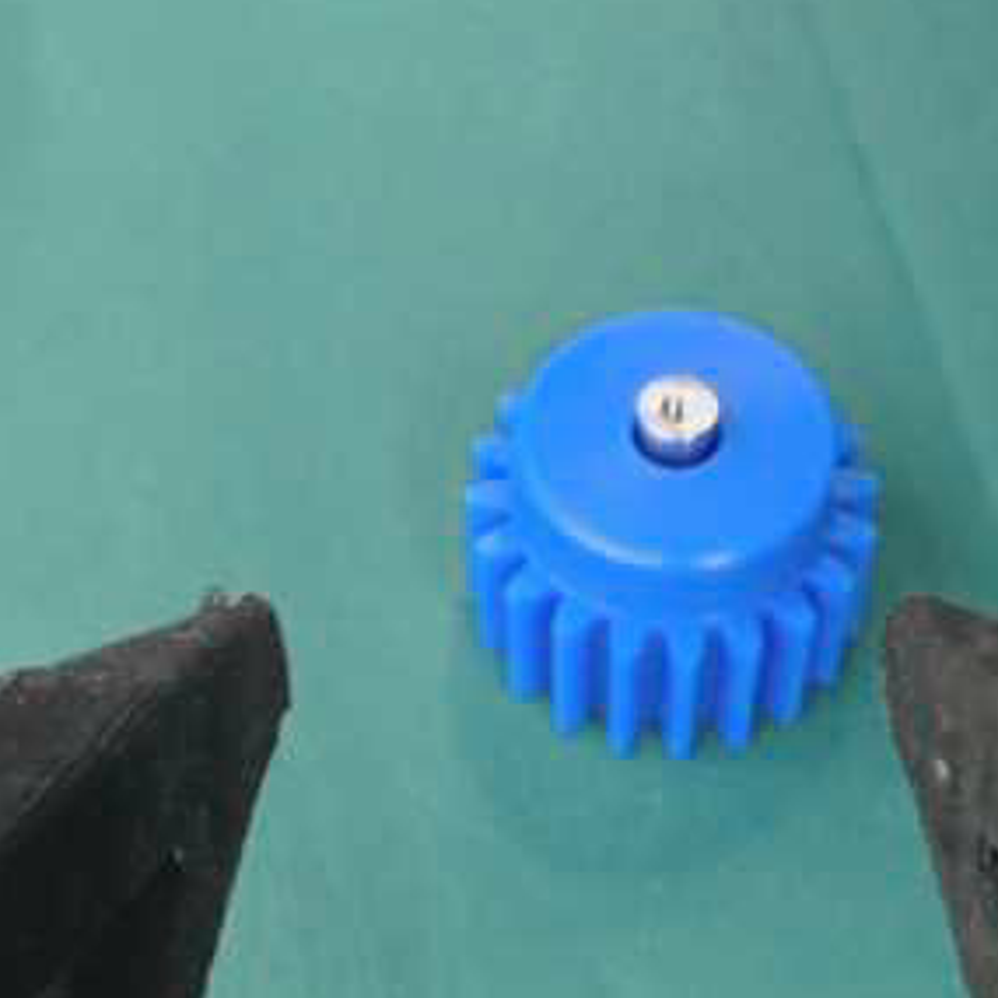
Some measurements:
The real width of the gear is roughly 62 mm.
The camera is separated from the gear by 330 mm.
